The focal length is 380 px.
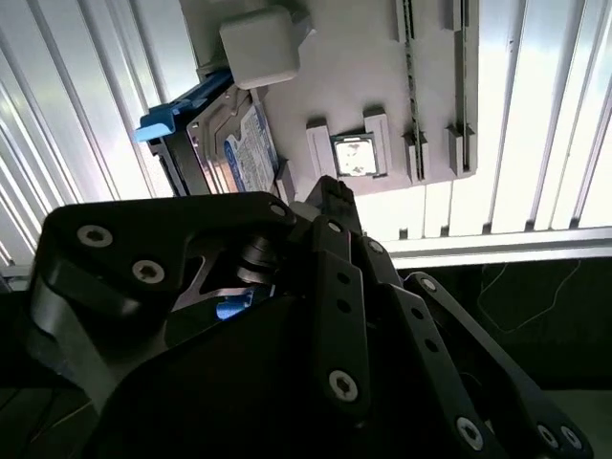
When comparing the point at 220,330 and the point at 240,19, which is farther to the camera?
the point at 240,19

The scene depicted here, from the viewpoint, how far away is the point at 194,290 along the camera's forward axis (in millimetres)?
97

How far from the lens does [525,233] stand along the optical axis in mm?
364

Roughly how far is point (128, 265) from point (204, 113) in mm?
133

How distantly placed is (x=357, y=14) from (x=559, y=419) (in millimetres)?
272

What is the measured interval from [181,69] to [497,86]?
254 mm

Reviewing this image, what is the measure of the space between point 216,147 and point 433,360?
15.5 cm

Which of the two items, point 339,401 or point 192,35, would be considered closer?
point 339,401

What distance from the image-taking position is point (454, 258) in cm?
38.3

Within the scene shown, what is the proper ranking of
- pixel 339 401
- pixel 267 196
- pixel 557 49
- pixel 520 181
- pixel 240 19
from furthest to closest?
pixel 520 181
pixel 557 49
pixel 240 19
pixel 267 196
pixel 339 401

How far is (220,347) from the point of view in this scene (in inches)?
2.77

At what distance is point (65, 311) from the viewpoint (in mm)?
70

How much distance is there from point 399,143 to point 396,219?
80 mm

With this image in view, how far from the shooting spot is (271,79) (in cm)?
16.8

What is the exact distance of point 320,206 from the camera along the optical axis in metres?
0.144

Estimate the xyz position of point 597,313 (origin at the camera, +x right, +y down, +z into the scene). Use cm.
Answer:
(113.1, 33.1, 144.7)

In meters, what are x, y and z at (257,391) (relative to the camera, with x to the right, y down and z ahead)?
(-0.008, 0.029, 0.066)

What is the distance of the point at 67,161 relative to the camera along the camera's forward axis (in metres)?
0.356

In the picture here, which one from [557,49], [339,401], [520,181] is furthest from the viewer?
[520,181]

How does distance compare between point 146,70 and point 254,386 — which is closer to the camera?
point 254,386

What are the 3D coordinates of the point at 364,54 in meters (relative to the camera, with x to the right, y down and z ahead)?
(0.045, -0.131, 0.284)

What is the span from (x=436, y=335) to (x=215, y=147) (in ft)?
0.483

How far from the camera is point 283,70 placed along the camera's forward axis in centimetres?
16.4
